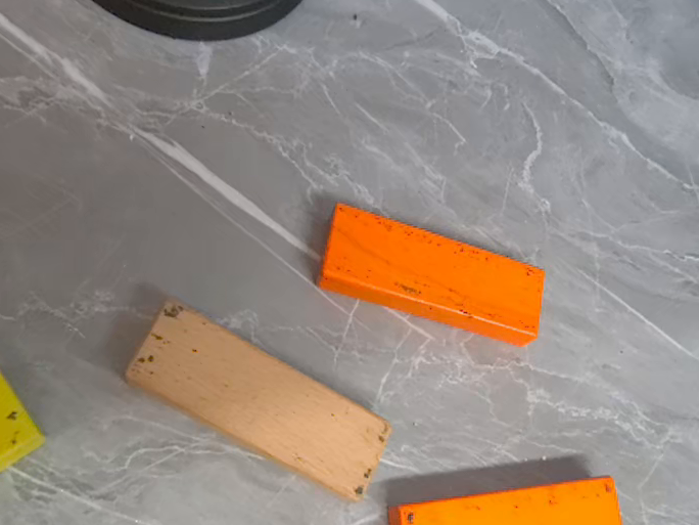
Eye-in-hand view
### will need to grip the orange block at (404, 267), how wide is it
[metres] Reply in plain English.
Best guess: 0.031m.

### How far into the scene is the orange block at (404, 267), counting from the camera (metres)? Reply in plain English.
I'd say 0.263m.

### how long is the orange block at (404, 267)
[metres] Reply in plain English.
Looks like 0.087m.

